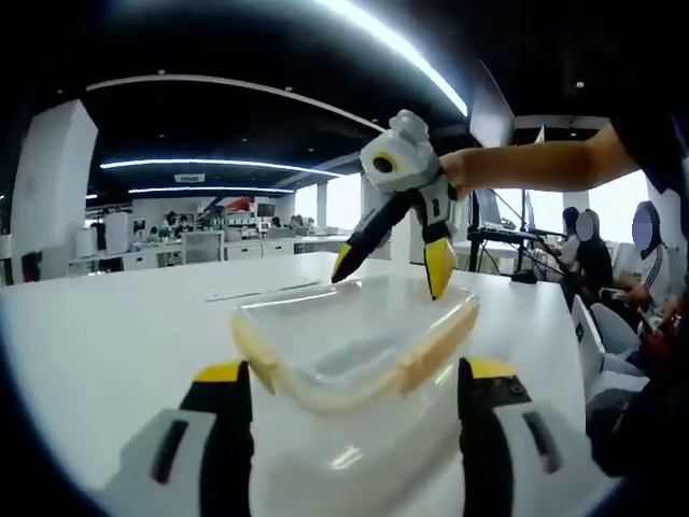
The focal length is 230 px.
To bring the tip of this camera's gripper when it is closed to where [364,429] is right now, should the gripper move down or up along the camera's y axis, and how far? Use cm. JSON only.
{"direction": "down", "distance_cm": 7.5}

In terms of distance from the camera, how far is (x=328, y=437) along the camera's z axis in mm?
122

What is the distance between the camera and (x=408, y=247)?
16.174ft

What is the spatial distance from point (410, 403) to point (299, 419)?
0.09m

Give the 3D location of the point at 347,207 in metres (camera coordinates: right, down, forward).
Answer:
(-0.041, -1.282, 5.703)

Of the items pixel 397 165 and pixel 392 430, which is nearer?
pixel 392 430

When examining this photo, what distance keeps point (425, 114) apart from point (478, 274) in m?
3.64

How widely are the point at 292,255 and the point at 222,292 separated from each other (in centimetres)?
69.0

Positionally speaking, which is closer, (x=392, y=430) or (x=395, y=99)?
(x=392, y=430)

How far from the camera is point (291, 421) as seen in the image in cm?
13.5

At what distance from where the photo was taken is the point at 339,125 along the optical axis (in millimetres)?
3559

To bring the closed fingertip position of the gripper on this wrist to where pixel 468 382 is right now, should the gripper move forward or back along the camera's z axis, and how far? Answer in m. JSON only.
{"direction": "back", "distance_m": 0.048}

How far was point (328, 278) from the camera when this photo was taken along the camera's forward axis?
0.65 meters

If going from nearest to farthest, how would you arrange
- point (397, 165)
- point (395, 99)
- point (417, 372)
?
1. point (417, 372)
2. point (397, 165)
3. point (395, 99)

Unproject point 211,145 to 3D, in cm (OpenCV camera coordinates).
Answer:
(-265.0, -215.5, 340.7)

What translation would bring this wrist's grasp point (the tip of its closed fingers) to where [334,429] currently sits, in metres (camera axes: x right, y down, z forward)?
(-0.008, 0.075, 0.007)

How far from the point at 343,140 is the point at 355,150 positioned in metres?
0.59

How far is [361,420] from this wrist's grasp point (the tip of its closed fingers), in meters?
0.08

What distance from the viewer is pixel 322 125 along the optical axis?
3501mm

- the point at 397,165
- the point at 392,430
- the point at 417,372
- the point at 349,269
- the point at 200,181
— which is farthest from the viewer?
the point at 200,181

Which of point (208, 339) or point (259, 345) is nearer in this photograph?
point (259, 345)

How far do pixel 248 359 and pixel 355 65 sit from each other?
119.16 inches

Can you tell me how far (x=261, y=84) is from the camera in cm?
209.7

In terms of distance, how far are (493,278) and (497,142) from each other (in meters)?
0.64

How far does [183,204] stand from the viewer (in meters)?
5.33

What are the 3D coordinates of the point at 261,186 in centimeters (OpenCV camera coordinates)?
(-243.2, -196.1, 575.9)

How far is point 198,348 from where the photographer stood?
8.76 inches
